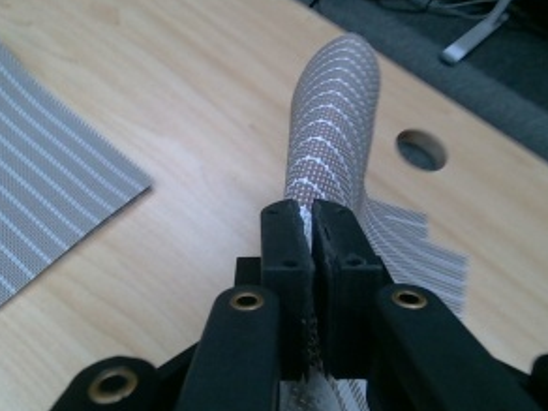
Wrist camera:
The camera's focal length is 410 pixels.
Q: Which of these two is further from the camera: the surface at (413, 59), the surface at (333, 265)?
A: The surface at (413, 59) is further.
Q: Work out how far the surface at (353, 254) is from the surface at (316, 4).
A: It's about 165.3 cm.
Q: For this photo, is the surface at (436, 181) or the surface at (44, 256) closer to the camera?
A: Should be the surface at (44, 256).
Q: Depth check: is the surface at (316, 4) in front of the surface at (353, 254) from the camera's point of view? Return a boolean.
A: False
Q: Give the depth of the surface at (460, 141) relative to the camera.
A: Maybe 38.2 cm.
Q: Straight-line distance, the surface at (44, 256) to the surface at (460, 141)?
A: My estimate is 35.7 cm.
